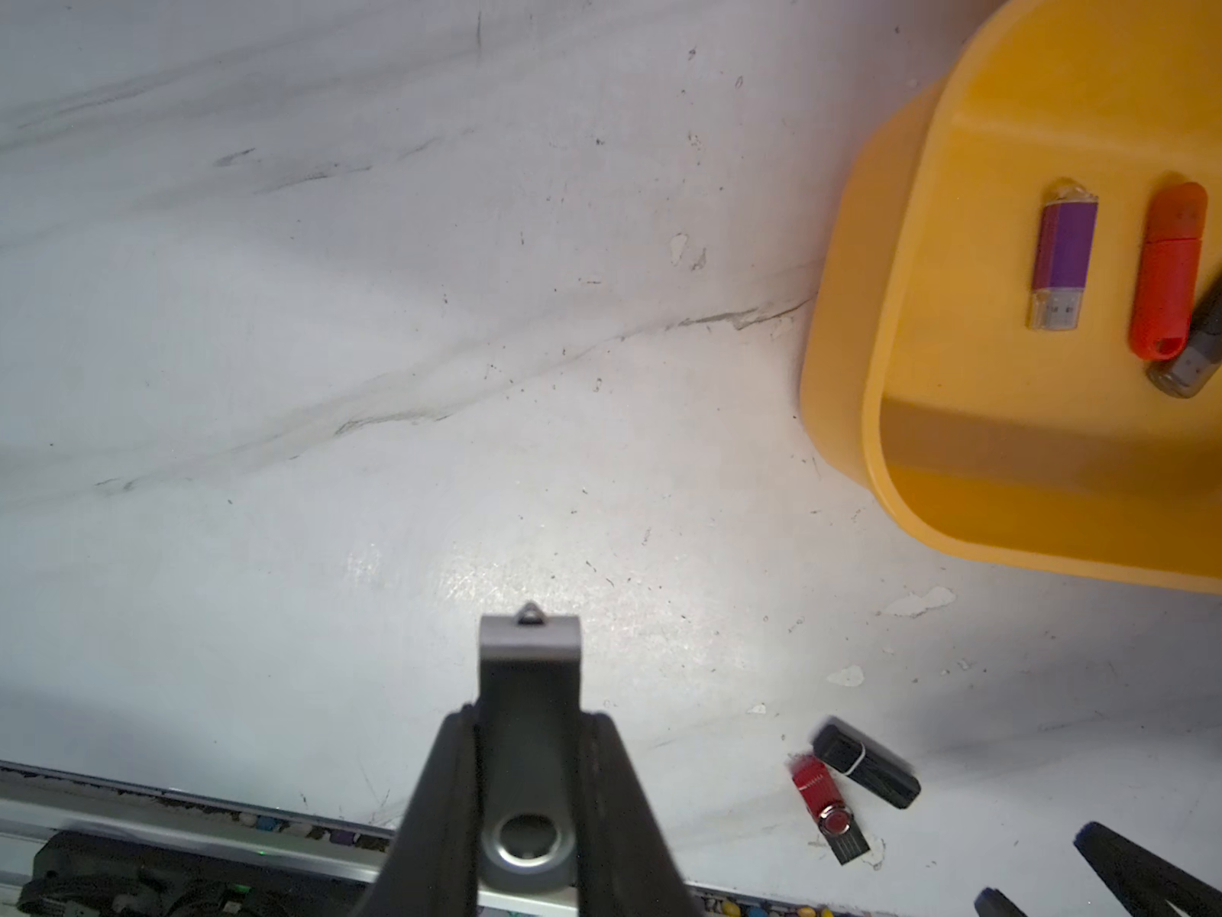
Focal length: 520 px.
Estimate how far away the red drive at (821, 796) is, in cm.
24.9
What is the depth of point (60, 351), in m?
0.217
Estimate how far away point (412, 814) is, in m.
0.070
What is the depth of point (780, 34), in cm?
19.9
